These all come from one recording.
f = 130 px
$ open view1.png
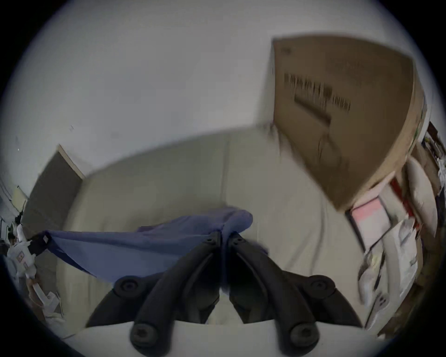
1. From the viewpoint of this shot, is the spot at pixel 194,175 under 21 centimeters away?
nope
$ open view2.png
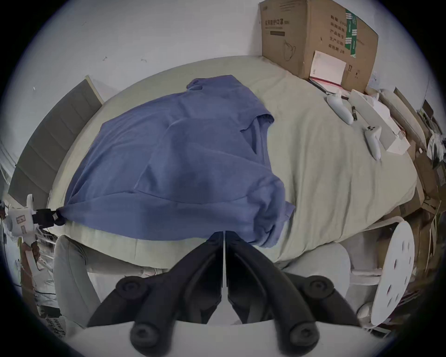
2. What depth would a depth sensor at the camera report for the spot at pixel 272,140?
approx. 23.2 centimeters
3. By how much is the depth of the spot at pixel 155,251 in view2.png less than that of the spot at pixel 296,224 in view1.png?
15.0 centimeters
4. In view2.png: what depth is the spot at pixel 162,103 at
approx. 34.4 centimeters
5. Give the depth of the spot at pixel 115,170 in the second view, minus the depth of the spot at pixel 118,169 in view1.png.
-36.3 centimeters
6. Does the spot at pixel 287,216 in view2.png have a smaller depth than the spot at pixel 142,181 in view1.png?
yep
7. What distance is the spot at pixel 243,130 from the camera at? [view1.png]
approx. 63.1 centimeters
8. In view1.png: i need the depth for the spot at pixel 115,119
approx. 51.0 centimeters
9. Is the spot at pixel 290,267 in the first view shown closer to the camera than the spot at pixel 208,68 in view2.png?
yep
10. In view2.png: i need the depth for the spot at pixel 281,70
approx. 45.3 centimeters
